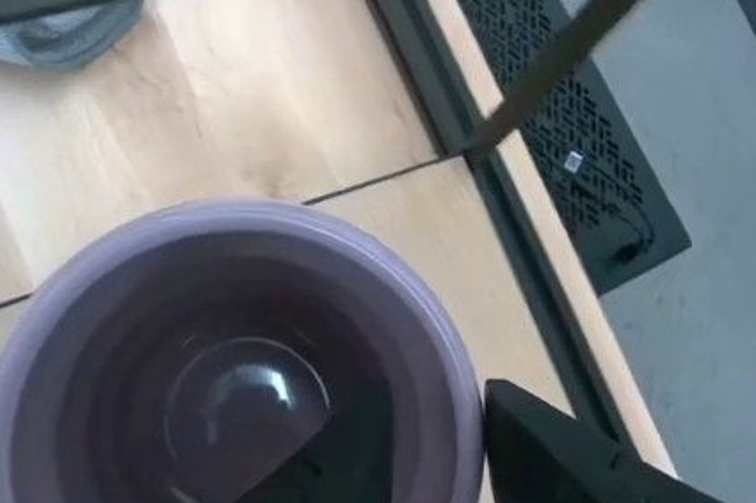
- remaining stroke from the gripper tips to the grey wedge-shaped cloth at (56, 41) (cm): 15.7
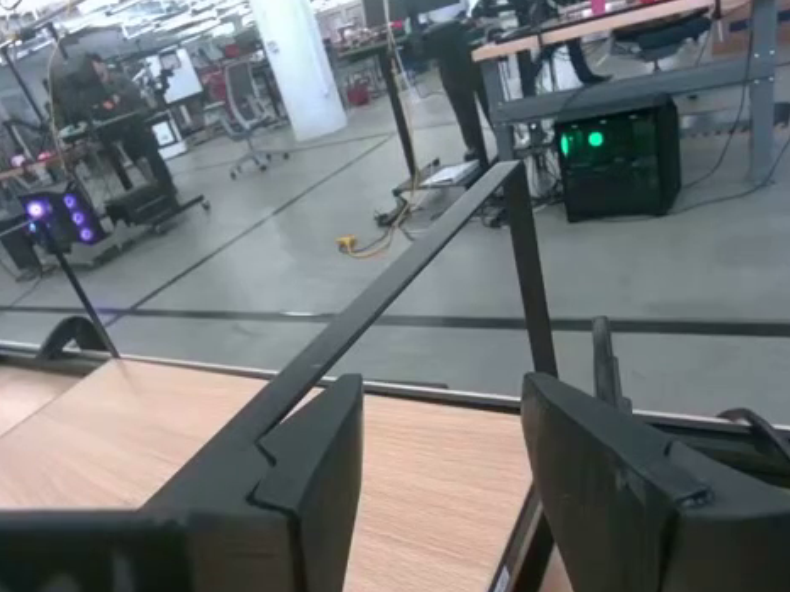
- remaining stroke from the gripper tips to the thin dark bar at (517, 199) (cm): 13.1
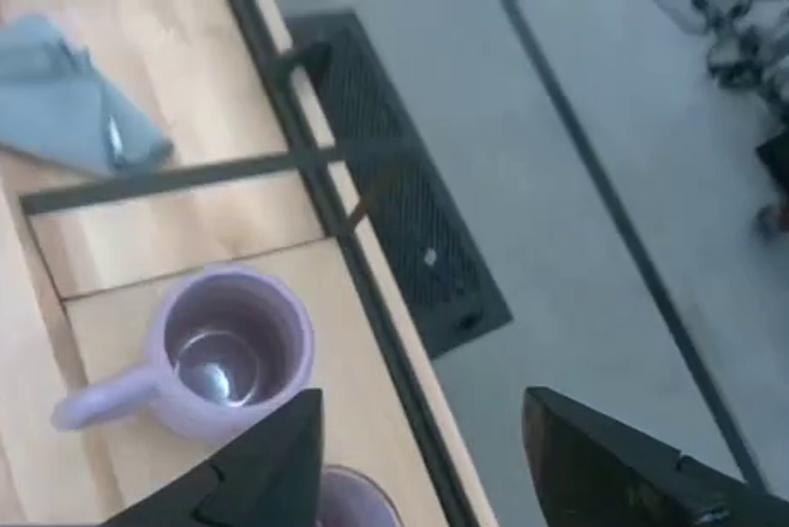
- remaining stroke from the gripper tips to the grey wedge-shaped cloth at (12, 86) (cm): 33.4
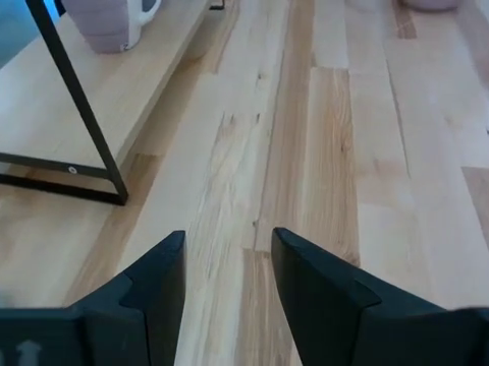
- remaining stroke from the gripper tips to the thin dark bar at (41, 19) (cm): 9.0
